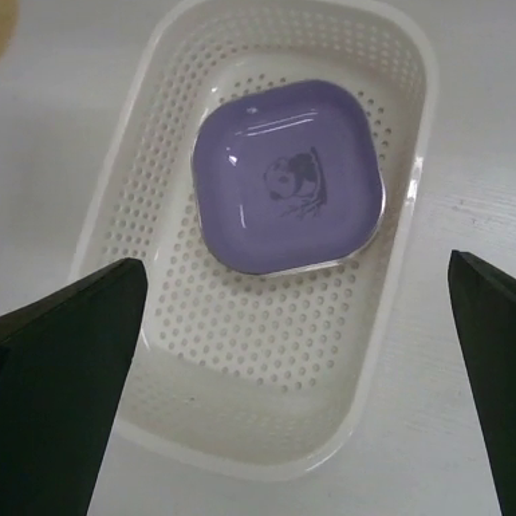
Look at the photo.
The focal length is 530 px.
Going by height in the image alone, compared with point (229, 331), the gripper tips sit higher.
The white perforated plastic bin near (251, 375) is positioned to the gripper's left.
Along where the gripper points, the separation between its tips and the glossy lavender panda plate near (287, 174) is 217 mm.
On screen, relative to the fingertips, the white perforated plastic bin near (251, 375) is lower.
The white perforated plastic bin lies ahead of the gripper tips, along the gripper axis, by 88 mm.
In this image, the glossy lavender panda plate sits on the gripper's left.
